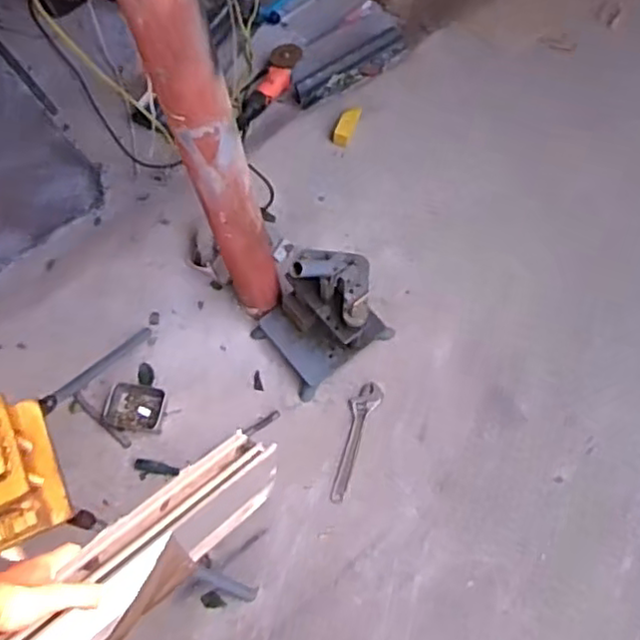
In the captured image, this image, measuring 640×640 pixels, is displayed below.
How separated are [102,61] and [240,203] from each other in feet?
4.577

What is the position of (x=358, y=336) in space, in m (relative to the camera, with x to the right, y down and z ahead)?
(0.091, 0.039, 1.617)

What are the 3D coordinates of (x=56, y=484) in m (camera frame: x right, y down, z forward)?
(-0.484, 0.303, 1.255)

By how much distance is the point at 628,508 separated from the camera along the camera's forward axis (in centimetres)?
158.2

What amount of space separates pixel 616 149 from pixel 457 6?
0.711 m

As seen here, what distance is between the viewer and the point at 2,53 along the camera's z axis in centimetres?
251.6

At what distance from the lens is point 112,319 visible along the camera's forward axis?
1835 mm

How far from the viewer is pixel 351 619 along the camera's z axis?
60.15 inches

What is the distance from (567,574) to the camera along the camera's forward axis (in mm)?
1529

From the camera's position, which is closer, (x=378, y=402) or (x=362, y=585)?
(x=362, y=585)

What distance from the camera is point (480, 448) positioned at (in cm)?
164.0

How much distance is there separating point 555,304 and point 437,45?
0.925 metres

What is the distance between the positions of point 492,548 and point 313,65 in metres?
1.515

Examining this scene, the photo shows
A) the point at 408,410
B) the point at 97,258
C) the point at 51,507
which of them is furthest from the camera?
the point at 97,258

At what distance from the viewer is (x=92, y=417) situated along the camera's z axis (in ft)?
5.780

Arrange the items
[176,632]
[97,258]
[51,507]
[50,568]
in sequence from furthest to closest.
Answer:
[97,258], [176,632], [51,507], [50,568]

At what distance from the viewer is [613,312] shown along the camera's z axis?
1.760 meters

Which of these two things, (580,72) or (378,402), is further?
(580,72)

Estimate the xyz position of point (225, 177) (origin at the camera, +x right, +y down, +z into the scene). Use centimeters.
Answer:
(-16.9, -25.5, 123.0)

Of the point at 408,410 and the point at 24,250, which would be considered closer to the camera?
the point at 408,410

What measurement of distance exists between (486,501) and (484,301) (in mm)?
510

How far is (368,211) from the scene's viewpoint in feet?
6.424

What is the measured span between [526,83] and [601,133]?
0.875 ft
